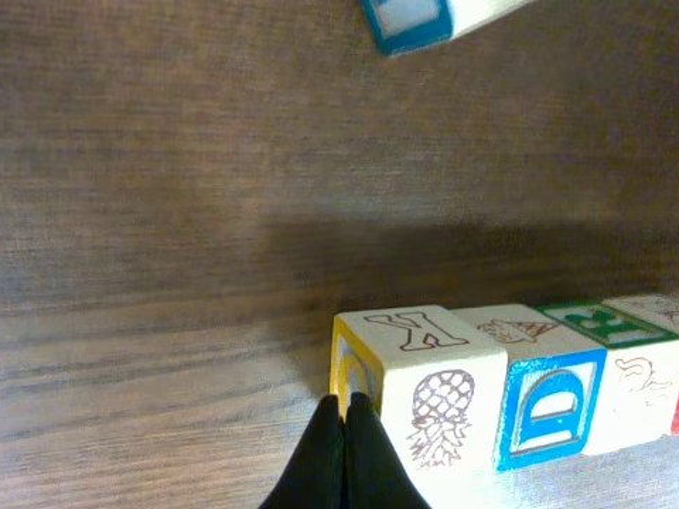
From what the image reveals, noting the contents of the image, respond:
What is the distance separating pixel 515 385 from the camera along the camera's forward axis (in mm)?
100

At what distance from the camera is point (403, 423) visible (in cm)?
9.2

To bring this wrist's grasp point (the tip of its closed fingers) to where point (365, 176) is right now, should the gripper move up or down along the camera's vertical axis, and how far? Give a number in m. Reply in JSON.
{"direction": "up", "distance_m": 0.053}

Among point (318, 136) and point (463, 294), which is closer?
point (318, 136)

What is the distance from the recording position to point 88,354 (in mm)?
100

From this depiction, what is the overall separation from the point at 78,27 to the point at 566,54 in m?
0.115

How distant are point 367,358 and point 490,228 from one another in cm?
5.5

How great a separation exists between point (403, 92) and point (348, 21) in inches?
0.79

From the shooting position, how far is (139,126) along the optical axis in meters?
0.092

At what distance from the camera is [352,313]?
0.116m

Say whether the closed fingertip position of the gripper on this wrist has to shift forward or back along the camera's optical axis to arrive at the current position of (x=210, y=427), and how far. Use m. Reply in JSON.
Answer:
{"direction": "forward", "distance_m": 0.018}

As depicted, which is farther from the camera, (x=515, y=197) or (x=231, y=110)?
(x=515, y=197)

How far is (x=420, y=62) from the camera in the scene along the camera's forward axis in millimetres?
108

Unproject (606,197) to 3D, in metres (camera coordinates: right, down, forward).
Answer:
(0.082, -0.018, 0.138)

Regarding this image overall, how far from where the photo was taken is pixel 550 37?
0.387ft

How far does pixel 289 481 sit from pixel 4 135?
0.262ft

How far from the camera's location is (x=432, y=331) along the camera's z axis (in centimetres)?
10.5

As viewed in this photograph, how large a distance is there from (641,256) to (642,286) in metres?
0.011

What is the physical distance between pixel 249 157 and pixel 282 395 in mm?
60

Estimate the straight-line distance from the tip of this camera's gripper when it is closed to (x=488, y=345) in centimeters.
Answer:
3.5

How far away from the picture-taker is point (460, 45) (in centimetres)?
11.0

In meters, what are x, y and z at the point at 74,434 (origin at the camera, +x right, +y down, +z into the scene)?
(-0.059, 0.040, 0.103)

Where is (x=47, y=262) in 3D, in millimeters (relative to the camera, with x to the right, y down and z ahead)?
(-59, 2, 93)

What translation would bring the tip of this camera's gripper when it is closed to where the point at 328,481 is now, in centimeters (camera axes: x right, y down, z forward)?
(-0.3, -0.3, -3.3)
